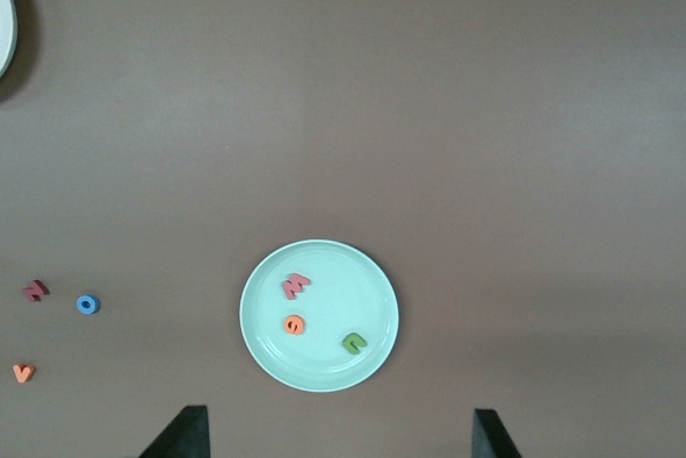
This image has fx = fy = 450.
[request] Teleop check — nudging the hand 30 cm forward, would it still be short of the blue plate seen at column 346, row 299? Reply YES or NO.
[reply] YES
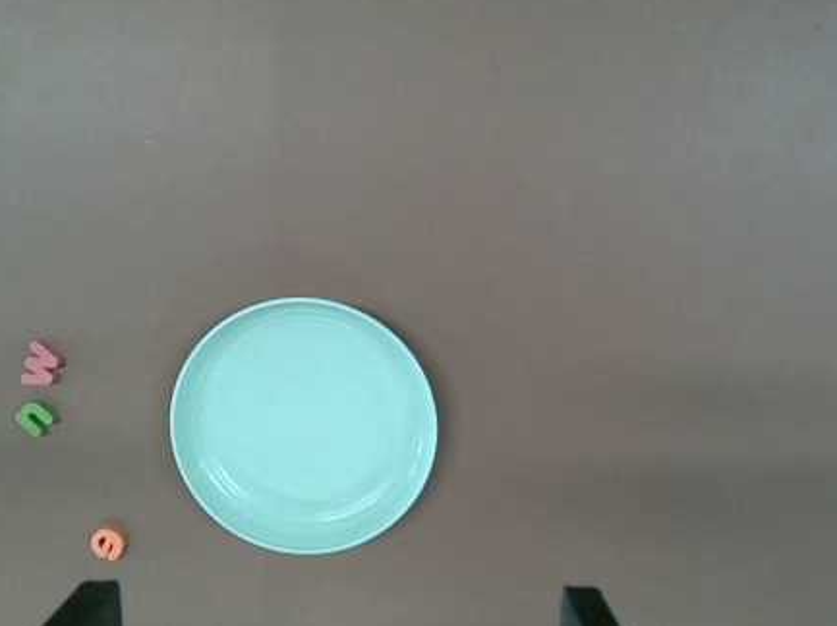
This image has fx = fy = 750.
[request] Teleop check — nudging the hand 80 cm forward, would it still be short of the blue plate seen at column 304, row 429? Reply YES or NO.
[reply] NO
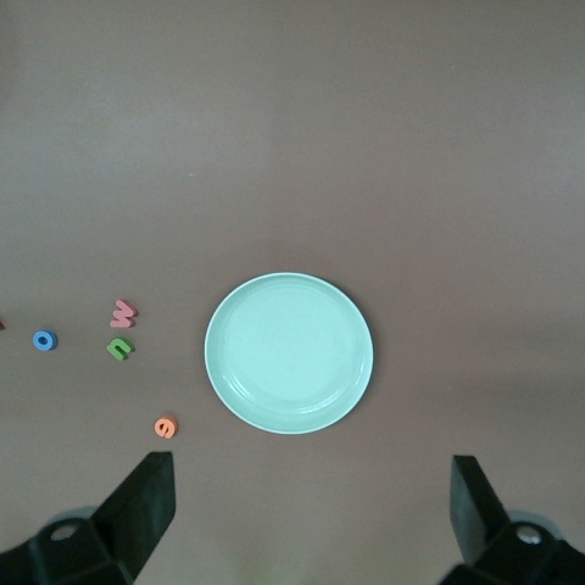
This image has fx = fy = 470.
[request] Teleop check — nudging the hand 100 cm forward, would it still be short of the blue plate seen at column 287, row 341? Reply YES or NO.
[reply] NO
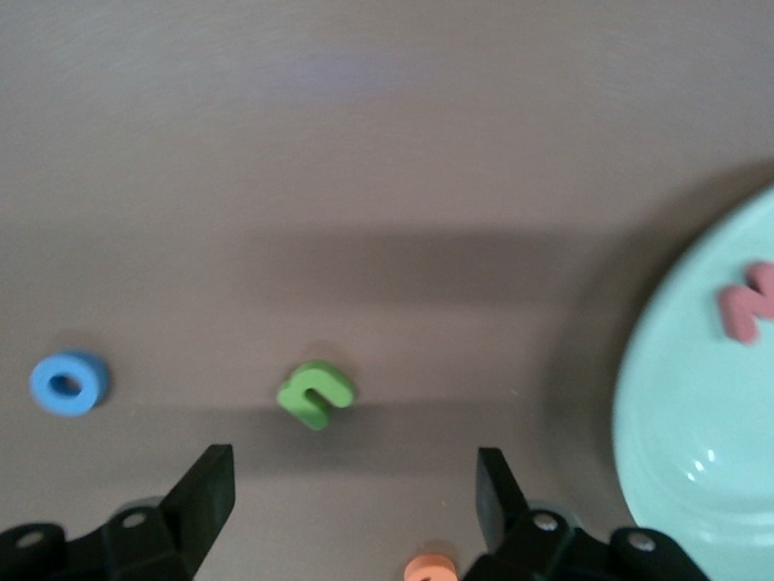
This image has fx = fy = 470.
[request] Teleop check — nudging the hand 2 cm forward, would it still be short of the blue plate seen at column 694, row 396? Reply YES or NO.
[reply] YES
